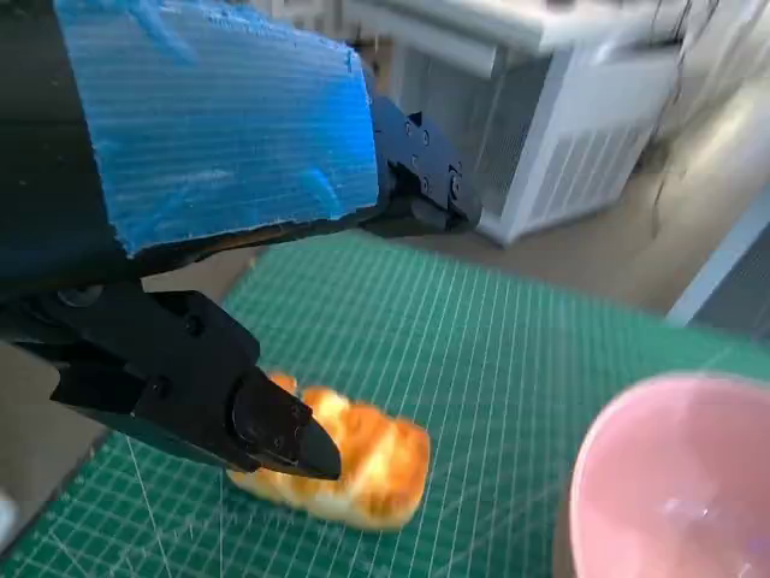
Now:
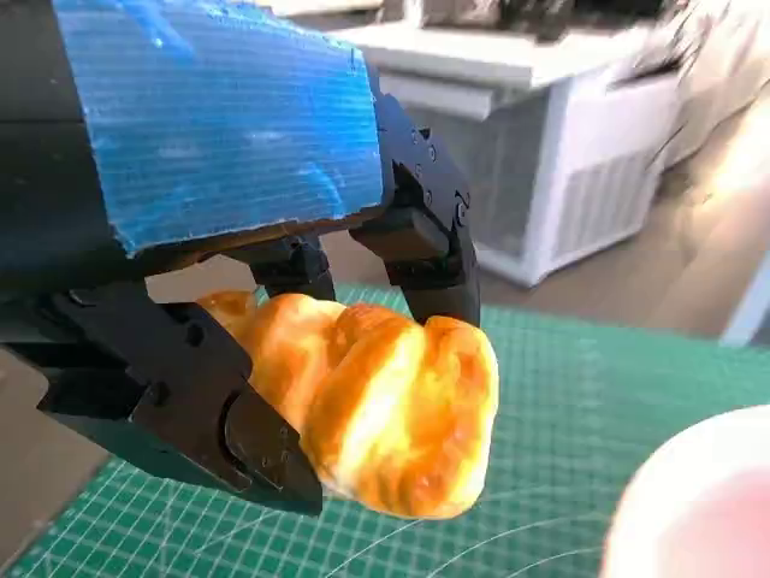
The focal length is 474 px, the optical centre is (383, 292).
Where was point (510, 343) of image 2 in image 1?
[496, 310]
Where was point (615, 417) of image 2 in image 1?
[577, 382]
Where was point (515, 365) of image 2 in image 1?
[498, 330]
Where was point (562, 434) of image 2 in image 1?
[533, 393]
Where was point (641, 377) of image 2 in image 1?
[603, 350]
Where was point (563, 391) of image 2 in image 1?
[537, 357]
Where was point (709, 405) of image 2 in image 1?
[654, 378]
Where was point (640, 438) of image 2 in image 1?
[596, 402]
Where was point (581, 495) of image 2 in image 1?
[544, 443]
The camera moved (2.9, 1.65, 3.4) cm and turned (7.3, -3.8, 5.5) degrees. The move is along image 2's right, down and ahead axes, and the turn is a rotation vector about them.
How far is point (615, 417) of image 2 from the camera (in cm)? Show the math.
Same point in image 1: (577, 382)
Lens distortion: small
Without the rotation = (577, 382) rotated by (-7.3, 3.8, -5.5) degrees = (633, 428)
Disparity in x = 633 - 615 = 18 px
Pixels from centre = 633 - 383 = 250 px
Depth = (focal length · move right - pixels from centre · move ahead) / disparity = (474 · 2.9 - 250 · 3.4) / 18 = (1374.6 - 850) / 18 = 524.6 / 18 = 29.1 cm
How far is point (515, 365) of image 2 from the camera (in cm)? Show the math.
Same point in image 1: (498, 330)
Lens distortion: small
Without the rotation = (498, 330) rotated by (-7.3, 3.8, -5.5) degrees = (540, 380)
Disparity in x = 540 - 515 = 25 px
Pixels from centre = 540 - 383 = 157 px
Depth = (focal length · move right - pixels from centre · move ahead) / disparity = (474 · 2.9 - 157 · 3.4) / 25 = (1374.6 - 533.8) / 25 = 840.8 / 25 = 33.6 cm
